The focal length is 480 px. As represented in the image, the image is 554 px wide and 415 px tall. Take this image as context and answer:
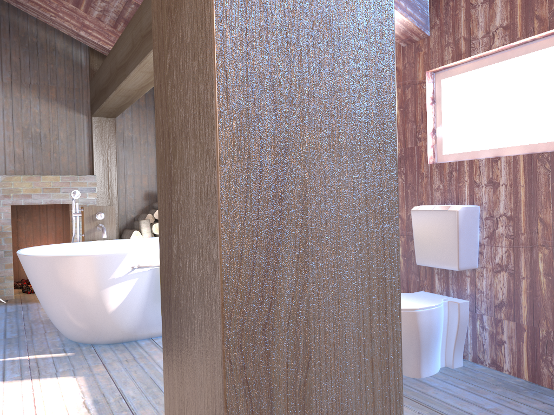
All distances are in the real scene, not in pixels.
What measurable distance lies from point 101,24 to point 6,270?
9.01 feet

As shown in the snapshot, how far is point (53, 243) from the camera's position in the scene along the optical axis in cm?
647

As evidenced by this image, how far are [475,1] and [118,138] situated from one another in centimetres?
431

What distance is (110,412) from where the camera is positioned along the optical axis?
7.32ft

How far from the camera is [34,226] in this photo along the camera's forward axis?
635 cm

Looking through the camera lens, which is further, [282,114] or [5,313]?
[5,313]

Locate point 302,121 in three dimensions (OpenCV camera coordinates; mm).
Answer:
(30, -101, 565)

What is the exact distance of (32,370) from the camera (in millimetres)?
2832

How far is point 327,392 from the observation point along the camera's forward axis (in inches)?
22.9

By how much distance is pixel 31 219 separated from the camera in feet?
20.8

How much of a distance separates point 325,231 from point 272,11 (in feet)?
0.86

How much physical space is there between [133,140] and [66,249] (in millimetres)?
2209

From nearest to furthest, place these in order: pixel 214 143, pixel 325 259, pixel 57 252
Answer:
pixel 214 143, pixel 325 259, pixel 57 252

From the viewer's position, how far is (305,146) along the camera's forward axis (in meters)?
0.57

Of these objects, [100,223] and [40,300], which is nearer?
[40,300]

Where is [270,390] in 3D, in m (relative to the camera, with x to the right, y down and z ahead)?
(-0.01, 0.21, 0.54)

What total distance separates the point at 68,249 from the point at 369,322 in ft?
12.6

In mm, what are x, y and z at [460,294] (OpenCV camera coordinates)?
(1080, 512, 2830)

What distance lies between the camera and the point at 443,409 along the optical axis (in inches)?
85.4

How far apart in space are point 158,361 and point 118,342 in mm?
530

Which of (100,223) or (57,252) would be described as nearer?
(57,252)

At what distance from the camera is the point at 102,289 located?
3113mm

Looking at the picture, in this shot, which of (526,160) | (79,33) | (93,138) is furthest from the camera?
(93,138)
